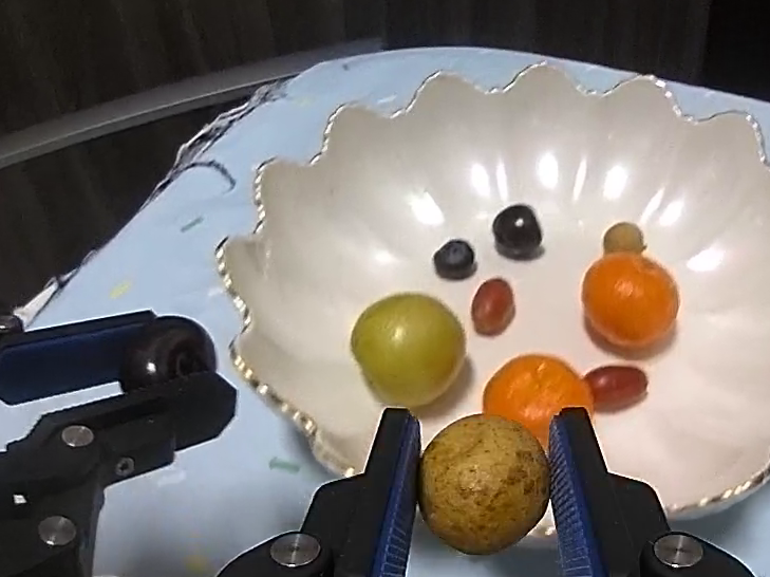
Imagine arms parked at each side of the frame. Which arm, left or right, would need to stretch more to reach the white scalloped bowl at x=727, y=168?
=> Left
Would a student be correct in claiming the camera is closer to the green fruit at x=407, y=349 than to the yellow-brown round fruit at x=484, y=480?
=> No
Which would a tape measure from the camera show a bigger reading for, the green fruit at x=407, y=349 or the yellow-brown round fruit at x=484, y=480?
=> The green fruit
